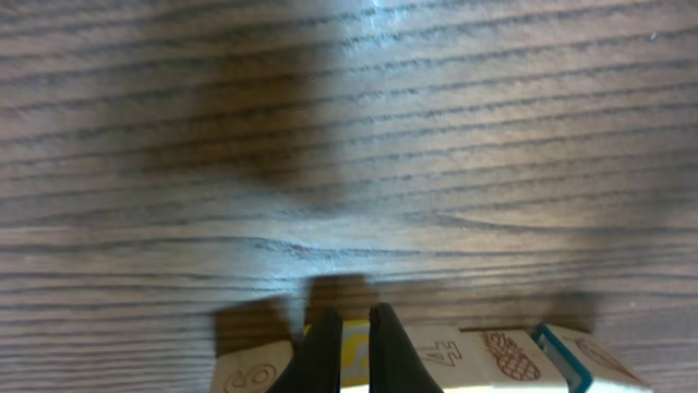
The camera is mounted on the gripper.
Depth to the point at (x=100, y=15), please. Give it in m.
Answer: About 0.089 meters
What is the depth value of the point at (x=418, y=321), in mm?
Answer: About 140 millimeters
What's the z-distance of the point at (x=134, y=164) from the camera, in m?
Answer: About 0.103 meters
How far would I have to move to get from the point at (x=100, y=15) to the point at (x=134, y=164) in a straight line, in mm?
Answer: About 39 millimeters
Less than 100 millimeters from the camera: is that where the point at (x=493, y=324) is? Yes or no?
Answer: No
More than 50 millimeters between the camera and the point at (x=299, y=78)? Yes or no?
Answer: Yes
